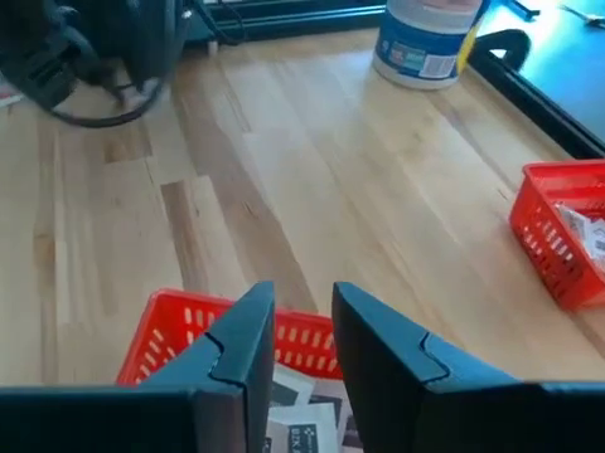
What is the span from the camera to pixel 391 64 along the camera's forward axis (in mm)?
479

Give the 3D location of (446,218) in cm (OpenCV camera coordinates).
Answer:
(12.6, -0.7, 36.8)

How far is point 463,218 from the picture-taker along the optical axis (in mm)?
370

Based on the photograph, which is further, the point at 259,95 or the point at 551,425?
the point at 259,95

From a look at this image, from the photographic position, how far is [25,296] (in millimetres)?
274

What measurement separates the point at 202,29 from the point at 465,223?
1.200 ft

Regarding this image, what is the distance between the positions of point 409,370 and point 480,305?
0.283 meters

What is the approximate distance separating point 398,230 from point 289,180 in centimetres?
10.6

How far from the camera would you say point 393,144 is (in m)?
0.422

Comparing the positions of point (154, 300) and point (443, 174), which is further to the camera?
point (443, 174)

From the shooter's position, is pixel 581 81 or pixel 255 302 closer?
pixel 255 302

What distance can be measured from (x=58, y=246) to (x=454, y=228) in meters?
0.325

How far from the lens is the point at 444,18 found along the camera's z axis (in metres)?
0.422

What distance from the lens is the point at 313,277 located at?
314 mm

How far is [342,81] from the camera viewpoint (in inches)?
19.12

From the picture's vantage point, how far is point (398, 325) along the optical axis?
0.079 m

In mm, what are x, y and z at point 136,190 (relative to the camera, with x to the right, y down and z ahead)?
(-145, -31, 346)

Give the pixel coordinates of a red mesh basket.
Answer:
(175, 332)
